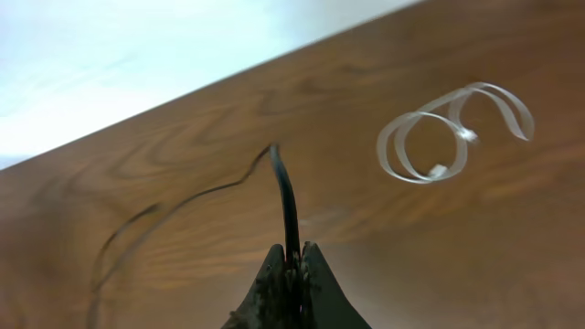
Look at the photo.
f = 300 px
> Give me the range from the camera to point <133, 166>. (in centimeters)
59.4 cm
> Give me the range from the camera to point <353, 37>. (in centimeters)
53.4 cm
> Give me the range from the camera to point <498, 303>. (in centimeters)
39.7 cm
